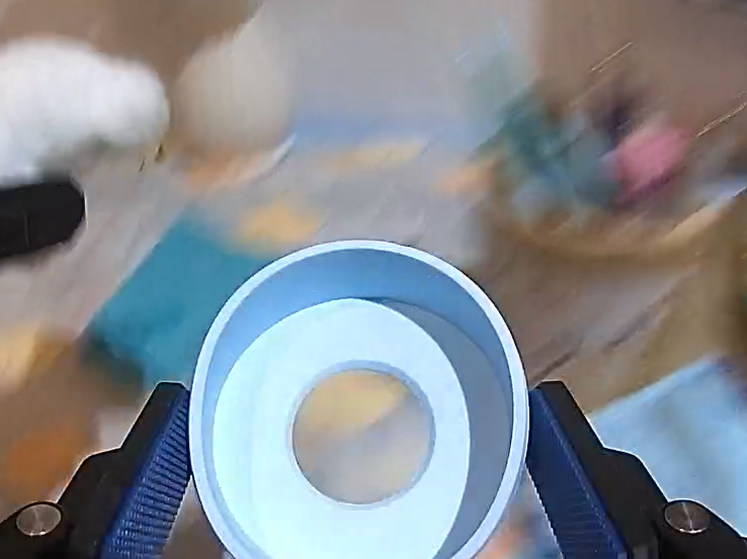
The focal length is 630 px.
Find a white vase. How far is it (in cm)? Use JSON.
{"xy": [237, 99], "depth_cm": 44.0}
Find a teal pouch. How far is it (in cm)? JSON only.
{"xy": [171, 306], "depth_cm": 33.6}
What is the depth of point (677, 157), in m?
0.217
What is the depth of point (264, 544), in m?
0.110
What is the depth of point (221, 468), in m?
0.114
